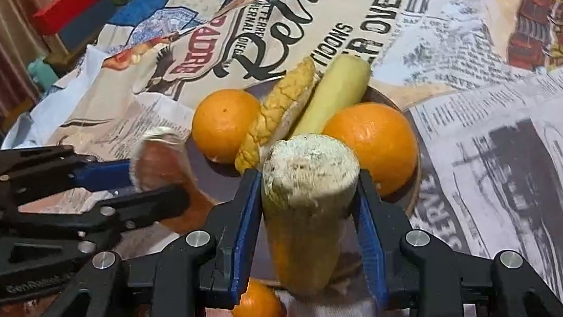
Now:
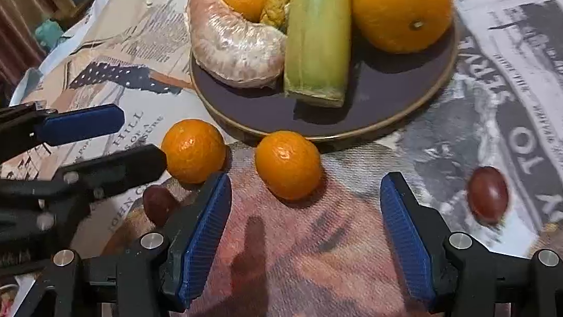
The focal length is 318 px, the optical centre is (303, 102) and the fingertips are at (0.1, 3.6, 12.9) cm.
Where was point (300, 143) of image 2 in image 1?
[261, 294]
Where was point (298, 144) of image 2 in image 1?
[259, 295]
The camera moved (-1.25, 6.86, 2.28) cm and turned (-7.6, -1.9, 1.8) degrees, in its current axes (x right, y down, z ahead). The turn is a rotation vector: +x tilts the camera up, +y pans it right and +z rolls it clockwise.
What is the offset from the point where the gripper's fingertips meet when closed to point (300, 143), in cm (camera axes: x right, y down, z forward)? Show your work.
In image 1: (261, 294)
Lens distortion: too large to triangulate
Depth ≈ 14.5 cm
Right of the camera = (x - centre x) × depth / focal length = (300 - 303) × 14.5 / 318 = -0.1 cm
Down from the camera = (y - centre y) × depth / focal length = (143 - 102) × 14.5 / 318 = 1.9 cm
From the fingertips = (right, down, depth) - fingertips = (-0.1, 1.9, 14.5) - (0.1, 3.6, 12.9) = (-0.2, -1.7, 1.6) cm
Would closing now pinch that exact spot? no
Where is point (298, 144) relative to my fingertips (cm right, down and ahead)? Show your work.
In image 1: (259, 295)
Lens distortion: too large to triangulate
Depth ≈ 14.4 cm
Right of the camera = (x - centre x) × depth / focal length = (298 - 303) × 14.4 / 318 = -0.2 cm
Down from the camera = (y - centre y) × depth / focal length = (144 - 102) × 14.4 / 318 = 1.9 cm
From the fingertips = (right, down, depth) - fingertips = (-0.2, 1.9, 14.4) - (0.1, 3.6, 12.9) = (-0.3, -1.7, 1.5) cm
Would closing now pinch that exact spot? no
